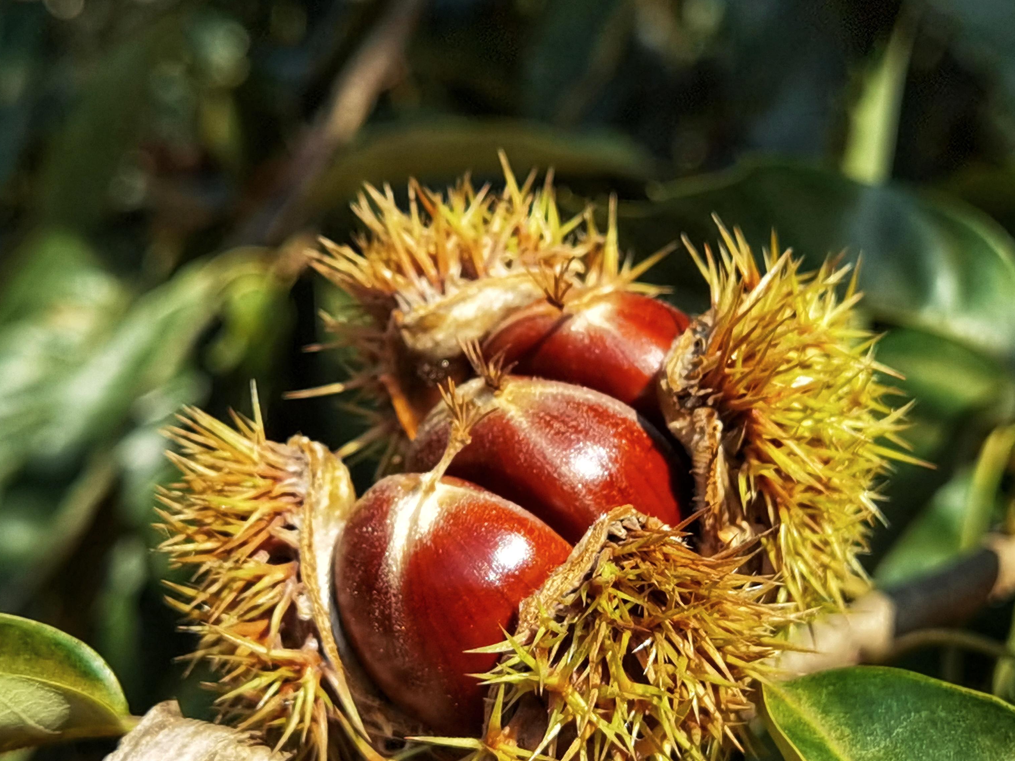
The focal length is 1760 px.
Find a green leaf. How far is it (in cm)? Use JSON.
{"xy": [887, 241], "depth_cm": 25.3}
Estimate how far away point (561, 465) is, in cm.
18.5
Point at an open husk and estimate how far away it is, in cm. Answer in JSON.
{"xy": [271, 594], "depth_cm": 18.9}
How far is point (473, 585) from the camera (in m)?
0.18
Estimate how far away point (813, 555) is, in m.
0.19
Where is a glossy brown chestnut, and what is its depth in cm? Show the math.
Position in the image: (559, 454)
Edge pixels: (423, 421), (687, 484)
Size in pixels = √((687 - 423)² + (484 - 421)²) = 271 px
Actual size ≈ 2.9 cm
Distance = focal length · actual size / size in pixels = 1760 · 2.9 / 271 = 18.8 cm
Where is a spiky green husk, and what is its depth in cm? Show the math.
Position in the image: (785, 420)
Edge pixels: (741, 235), (815, 605)
Size in pixels = √((815 - 741)² + (605 - 235)²) = 377 px
Actual size ≈ 4.0 cm
Distance = focal length · actual size / size in pixels = 1760 · 4.0 / 377 = 18.7 cm
